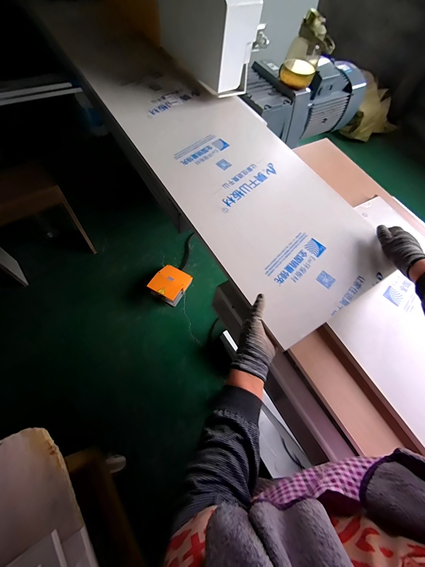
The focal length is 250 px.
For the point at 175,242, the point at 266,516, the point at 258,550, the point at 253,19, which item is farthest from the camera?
the point at 175,242

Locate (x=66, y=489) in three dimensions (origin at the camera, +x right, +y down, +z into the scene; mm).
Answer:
(-310, 438, 525)

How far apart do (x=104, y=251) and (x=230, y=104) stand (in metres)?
1.071

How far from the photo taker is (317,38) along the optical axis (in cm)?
77.1

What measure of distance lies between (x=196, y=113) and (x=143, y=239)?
972 mm

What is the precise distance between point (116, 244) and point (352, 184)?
1.289 metres

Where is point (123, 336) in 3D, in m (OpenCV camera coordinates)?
(-0.494, 0.294, 1.368)

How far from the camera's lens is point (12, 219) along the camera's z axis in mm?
1286

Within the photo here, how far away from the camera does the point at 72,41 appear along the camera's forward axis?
0.940 metres

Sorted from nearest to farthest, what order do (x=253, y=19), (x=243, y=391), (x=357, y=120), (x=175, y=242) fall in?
(x=243, y=391)
(x=253, y=19)
(x=175, y=242)
(x=357, y=120)

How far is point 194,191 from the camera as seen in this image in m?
0.617

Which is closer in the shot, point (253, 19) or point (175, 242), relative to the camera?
point (253, 19)

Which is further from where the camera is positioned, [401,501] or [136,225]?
[136,225]

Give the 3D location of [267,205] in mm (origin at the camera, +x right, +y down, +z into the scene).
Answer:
(141, -199, 629)

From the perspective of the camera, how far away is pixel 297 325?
48.3 centimetres

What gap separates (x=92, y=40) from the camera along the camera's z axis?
942 mm

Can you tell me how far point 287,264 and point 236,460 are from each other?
14.93 inches

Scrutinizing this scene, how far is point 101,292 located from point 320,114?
4.621ft

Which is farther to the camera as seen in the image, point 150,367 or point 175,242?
point 175,242

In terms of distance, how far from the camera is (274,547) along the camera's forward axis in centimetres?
17.8

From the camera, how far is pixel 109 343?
4.421 ft

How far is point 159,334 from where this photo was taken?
1373mm

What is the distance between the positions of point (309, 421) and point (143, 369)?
39.11 inches
